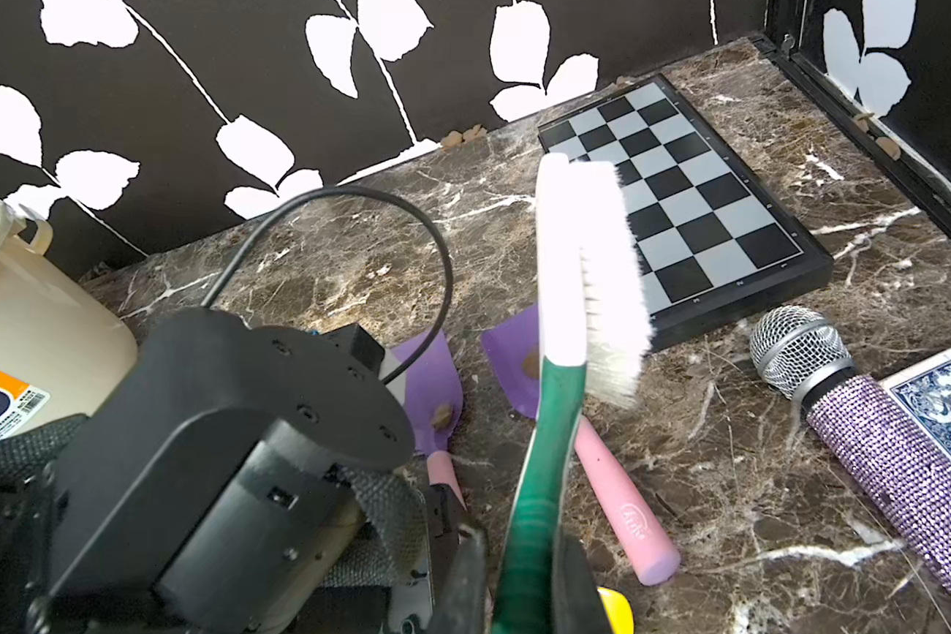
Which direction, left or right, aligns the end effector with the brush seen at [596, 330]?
right
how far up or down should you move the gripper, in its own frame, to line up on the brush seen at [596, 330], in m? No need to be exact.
up by 0.02
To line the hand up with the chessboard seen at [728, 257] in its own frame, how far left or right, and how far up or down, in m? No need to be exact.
right by 0.15 and down by 0.06
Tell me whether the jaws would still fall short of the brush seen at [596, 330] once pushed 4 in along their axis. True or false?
False.
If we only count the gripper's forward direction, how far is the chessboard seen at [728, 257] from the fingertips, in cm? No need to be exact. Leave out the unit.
27
